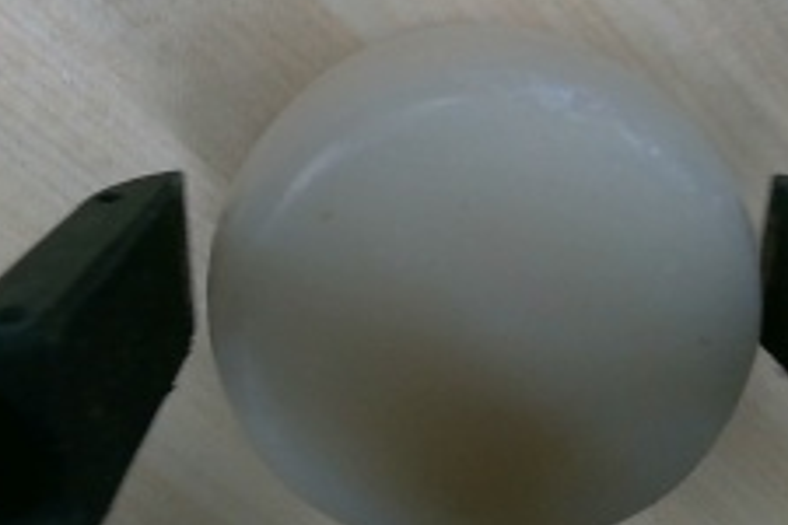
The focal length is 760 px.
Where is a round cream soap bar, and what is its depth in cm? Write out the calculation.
Location: (485, 274)
Endpoints: (208, 290), (758, 290)
Size in pixels = 758 − 208 = 550 px
Real size ≈ 5.6 cm
Depth = focal length × real size ÷ size in pixels = 760 × 5.6 ÷ 550 = 7.7 cm
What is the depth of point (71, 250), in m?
0.074
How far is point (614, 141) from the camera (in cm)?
7.1
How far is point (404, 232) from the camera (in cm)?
7.2
